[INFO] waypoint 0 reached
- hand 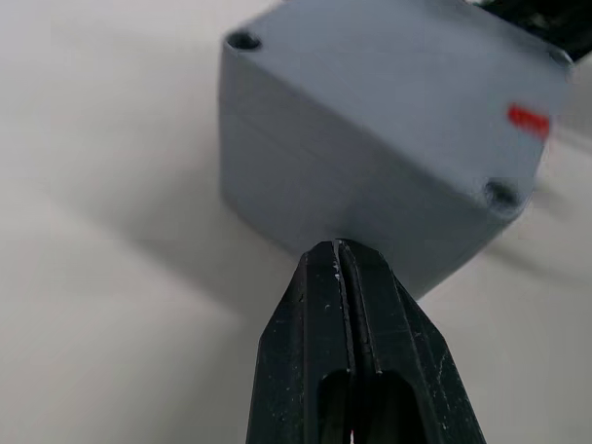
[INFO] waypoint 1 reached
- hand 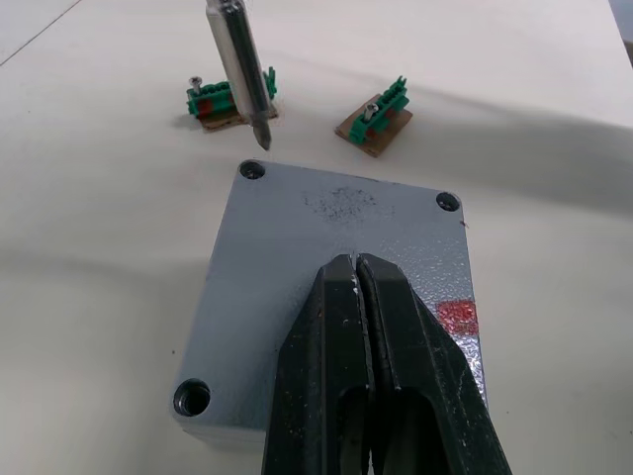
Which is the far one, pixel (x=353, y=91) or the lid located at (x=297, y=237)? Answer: pixel (x=353, y=91)
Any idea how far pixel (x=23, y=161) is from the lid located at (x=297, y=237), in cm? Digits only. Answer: 15.3
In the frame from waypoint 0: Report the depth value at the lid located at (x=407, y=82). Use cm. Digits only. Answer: 8.4
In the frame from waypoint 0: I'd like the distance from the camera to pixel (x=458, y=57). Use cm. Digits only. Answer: 9.5
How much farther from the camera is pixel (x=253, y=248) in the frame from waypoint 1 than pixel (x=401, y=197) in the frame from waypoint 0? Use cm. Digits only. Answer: 3.1
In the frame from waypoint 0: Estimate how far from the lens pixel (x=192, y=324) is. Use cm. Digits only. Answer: 10.3
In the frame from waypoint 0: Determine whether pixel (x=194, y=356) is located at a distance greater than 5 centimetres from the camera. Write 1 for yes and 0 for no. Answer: 1
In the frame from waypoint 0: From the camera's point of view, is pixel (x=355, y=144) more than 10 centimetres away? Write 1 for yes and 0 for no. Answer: 0
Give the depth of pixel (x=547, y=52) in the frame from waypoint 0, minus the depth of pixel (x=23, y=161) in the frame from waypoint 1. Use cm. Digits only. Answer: -7.2
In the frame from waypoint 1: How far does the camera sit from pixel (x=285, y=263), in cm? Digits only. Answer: 10.5
